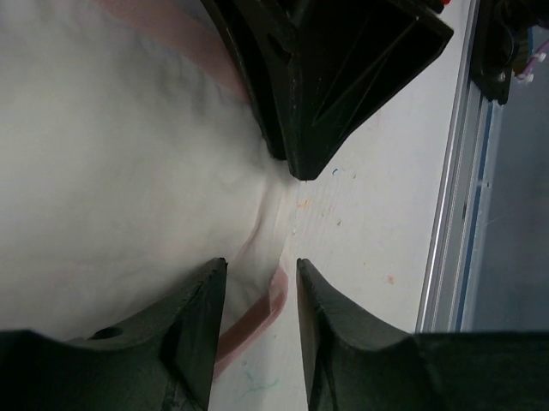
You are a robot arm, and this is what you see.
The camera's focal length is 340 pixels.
The camera is separated from the fabric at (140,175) by 12.7 cm.
Lining my fingers up with the fabric takes a sideways move of 4.5 cm left.
